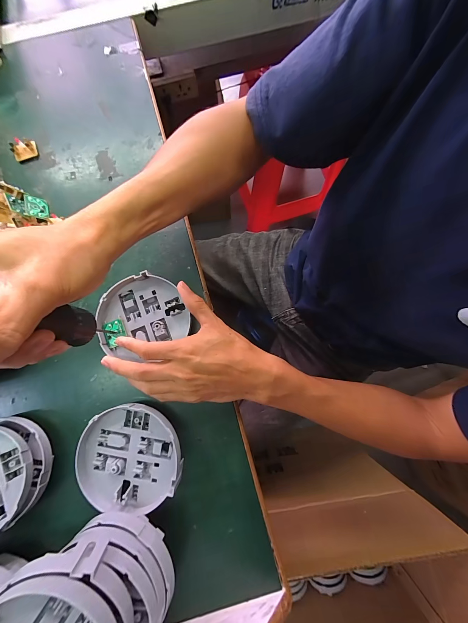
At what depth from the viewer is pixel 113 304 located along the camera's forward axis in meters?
0.291

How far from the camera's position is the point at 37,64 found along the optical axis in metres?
0.363

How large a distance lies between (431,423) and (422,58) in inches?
12.81

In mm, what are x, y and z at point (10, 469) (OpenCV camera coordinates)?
(-227, 160, 246)

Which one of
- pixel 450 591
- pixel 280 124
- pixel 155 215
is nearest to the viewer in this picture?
pixel 155 215

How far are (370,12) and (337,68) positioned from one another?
3.1cm

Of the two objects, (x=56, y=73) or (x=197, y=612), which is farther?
(x=56, y=73)

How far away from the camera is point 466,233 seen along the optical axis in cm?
18.7

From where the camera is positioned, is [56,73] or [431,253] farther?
[56,73]

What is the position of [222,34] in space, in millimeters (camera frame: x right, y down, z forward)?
(-20, -490, 430)

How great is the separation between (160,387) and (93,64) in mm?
490

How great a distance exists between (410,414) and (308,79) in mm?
351

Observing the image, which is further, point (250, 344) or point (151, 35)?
point (151, 35)

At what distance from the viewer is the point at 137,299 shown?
0.945ft

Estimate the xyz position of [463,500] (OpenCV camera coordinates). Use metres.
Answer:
(0.589, 0.486, 0.625)

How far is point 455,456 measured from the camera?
0.840 feet

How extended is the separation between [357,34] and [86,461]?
1.459ft

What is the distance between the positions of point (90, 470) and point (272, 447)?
0.665 m

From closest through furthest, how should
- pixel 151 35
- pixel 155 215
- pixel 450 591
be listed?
pixel 155 215
pixel 151 35
pixel 450 591

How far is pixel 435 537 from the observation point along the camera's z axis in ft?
1.205

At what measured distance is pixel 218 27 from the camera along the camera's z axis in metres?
0.419

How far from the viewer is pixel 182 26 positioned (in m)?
0.403

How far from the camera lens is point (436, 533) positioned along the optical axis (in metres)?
0.374
